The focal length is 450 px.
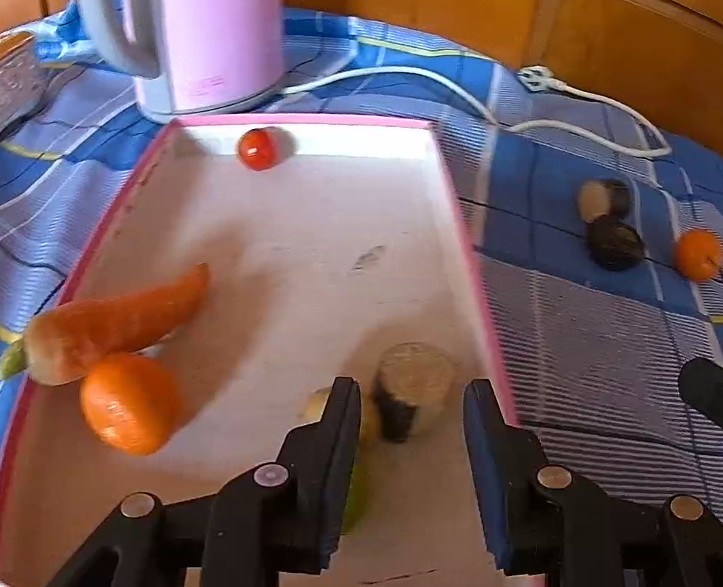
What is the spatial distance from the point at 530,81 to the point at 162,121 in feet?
1.281

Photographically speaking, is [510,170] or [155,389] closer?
[155,389]

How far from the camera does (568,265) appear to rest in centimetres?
25.7

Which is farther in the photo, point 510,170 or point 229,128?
point 510,170

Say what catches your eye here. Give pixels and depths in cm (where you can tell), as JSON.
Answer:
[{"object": "pink-rimmed white tray", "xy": [459, 235], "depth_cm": 21.4}, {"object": "green fruit", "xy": [357, 487]}, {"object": "carrot", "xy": [116, 323], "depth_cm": 16.0}, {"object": "small tomato", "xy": [258, 147], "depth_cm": 27.4}]

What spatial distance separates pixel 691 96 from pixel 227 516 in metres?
0.608

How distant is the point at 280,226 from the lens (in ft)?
0.827

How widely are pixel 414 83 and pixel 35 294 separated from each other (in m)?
0.365

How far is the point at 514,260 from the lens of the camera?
0.254m

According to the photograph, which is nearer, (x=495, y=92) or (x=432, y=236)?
(x=432, y=236)

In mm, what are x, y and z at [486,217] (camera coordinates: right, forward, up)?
(81, 280, 50)

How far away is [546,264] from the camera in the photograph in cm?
25.6

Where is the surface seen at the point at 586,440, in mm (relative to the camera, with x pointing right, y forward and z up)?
(99, 174, -68)

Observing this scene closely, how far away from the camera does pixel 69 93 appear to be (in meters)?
0.388

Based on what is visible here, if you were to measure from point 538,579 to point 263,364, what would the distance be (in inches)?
5.40

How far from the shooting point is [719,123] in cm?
40.6

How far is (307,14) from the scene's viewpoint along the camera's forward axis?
0.434m

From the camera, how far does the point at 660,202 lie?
31.7 centimetres
